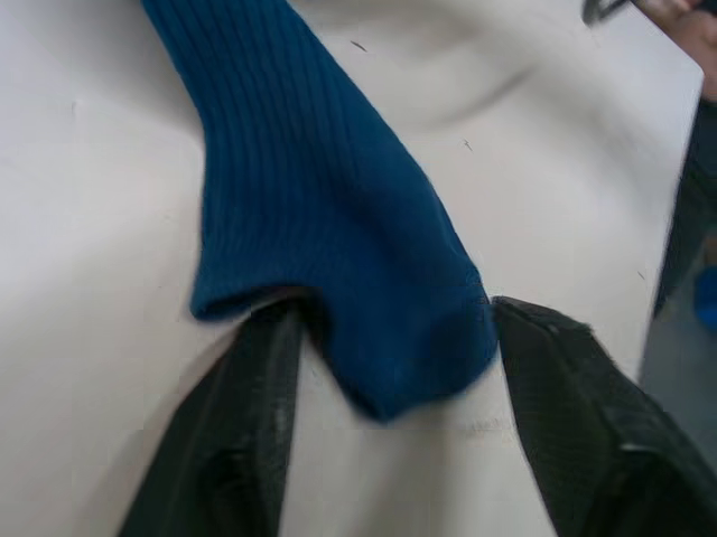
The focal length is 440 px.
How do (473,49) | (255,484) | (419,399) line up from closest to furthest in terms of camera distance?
1. (255,484)
2. (419,399)
3. (473,49)

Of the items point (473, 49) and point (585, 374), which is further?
point (473, 49)

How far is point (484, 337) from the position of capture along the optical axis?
100 mm

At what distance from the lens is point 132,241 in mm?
94

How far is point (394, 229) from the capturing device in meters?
0.105

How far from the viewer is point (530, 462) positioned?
80mm

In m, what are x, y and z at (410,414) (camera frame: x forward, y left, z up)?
(0.094, -0.011, -0.031)

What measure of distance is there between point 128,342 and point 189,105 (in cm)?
6.7

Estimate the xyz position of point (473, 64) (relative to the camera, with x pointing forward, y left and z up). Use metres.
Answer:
(0.215, -0.057, 0.099)

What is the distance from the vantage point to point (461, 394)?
0.101 meters

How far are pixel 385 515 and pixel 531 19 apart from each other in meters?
0.311

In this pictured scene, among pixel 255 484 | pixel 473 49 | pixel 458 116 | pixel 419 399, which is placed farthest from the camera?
pixel 473 49

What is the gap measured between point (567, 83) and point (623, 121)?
4.7cm

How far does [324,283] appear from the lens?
9.9 centimetres

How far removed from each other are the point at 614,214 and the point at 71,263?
0.213 metres

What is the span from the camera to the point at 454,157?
16.6 cm

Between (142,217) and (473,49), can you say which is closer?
(142,217)

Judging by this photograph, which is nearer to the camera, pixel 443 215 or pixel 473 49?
pixel 443 215

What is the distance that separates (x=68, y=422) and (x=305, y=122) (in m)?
0.078

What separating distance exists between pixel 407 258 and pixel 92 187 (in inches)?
2.80

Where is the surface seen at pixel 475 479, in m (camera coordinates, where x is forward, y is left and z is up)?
(0.101, -0.027, -0.049)

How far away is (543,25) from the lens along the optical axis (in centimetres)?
29.5

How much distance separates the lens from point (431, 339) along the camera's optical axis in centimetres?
9.8
